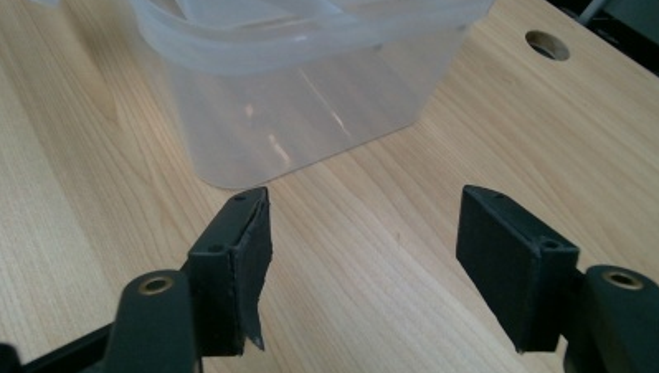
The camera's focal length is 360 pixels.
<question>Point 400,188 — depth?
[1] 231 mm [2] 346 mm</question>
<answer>[1] 231 mm</answer>
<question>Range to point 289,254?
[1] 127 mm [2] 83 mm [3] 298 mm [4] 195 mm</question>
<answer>[4] 195 mm</answer>
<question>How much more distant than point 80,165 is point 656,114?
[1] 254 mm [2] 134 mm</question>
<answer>[2] 134 mm</answer>
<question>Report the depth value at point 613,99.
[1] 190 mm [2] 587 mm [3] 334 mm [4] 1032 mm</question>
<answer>[3] 334 mm</answer>
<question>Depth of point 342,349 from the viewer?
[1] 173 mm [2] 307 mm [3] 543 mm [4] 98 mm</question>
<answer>[1] 173 mm</answer>
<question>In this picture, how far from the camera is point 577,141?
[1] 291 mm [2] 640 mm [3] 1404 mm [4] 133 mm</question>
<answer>[1] 291 mm</answer>
